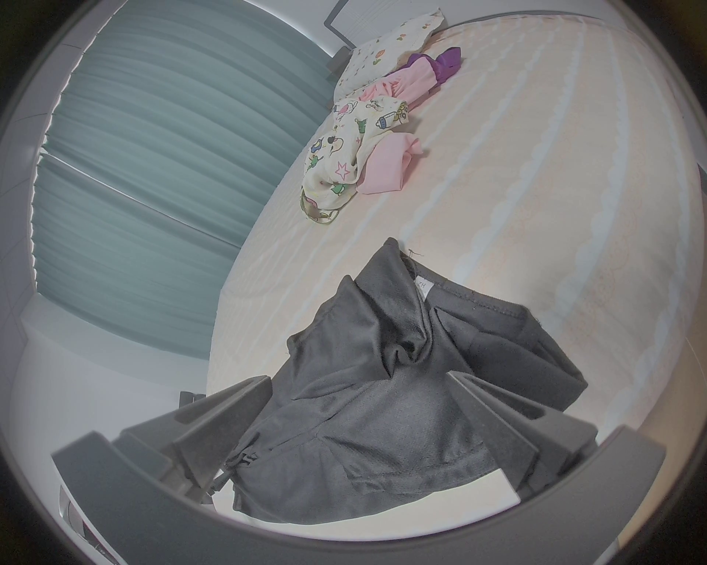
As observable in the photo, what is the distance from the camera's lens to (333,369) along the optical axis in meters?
0.177

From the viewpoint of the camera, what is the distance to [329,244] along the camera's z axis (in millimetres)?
312

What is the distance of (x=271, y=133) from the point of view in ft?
3.710

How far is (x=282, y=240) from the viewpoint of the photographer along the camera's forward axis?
523mm

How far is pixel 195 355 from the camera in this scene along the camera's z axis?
1895mm

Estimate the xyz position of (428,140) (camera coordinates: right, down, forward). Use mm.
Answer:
(109, -208, 228)

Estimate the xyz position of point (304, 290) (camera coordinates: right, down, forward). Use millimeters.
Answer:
(-83, 13, 320)

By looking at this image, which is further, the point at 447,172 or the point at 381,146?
the point at 381,146

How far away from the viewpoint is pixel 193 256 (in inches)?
53.45

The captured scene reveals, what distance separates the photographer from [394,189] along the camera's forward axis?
0.237 m

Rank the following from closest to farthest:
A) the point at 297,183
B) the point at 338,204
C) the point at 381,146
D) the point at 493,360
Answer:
the point at 493,360 < the point at 381,146 < the point at 338,204 < the point at 297,183

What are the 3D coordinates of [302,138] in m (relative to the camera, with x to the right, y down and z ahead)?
(-0.397, -1.122, 1.240)

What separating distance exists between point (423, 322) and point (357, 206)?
0.216 m

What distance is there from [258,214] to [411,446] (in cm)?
169.9

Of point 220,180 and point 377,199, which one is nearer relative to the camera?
point 377,199

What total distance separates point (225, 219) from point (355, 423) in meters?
1.698

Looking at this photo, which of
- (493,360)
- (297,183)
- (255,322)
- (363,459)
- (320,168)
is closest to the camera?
(493,360)

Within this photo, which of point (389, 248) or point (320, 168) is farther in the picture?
point (320, 168)

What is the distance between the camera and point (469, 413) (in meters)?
0.065

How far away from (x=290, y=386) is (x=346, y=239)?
8.77 inches

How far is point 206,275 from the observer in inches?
59.05

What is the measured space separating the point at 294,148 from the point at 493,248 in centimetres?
162.0

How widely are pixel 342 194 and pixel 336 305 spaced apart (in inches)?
7.56
